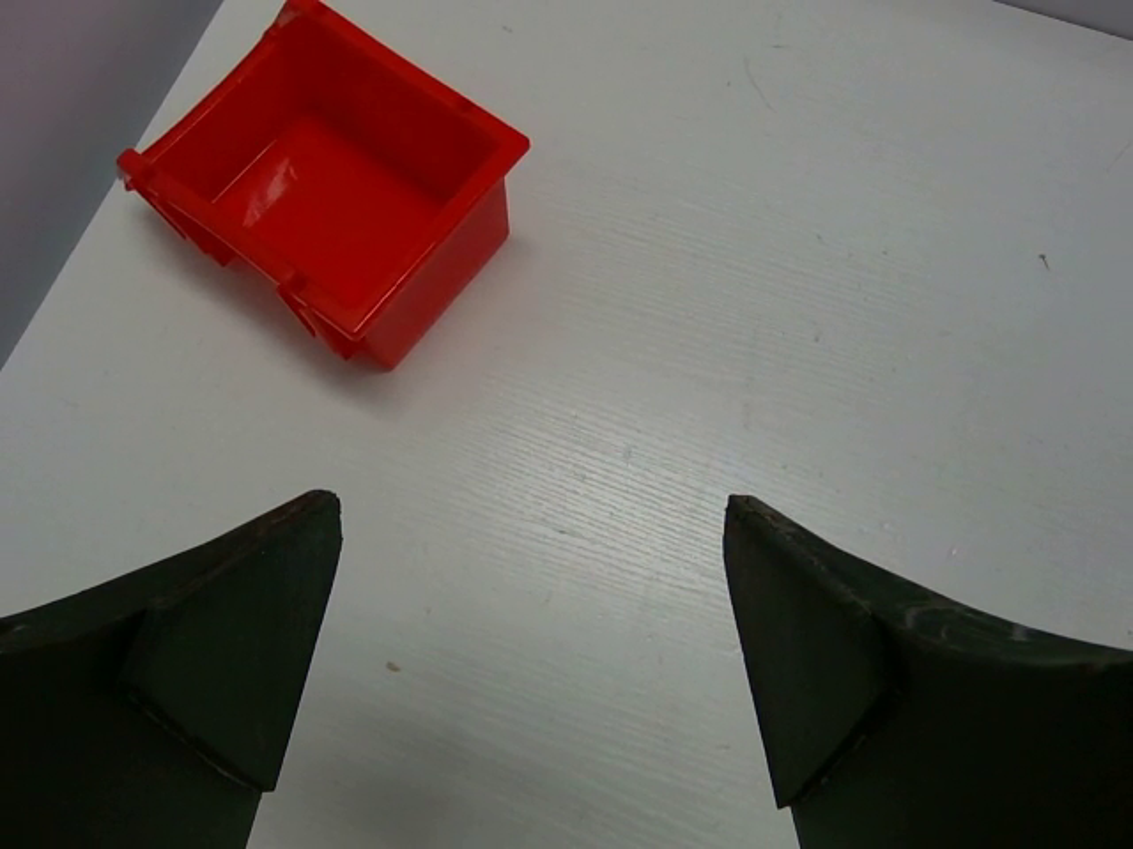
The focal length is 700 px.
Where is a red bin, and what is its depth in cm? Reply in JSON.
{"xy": [337, 195], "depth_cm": 38.6}
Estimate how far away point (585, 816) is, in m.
0.31
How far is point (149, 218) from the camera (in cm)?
38.5
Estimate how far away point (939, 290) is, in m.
0.38
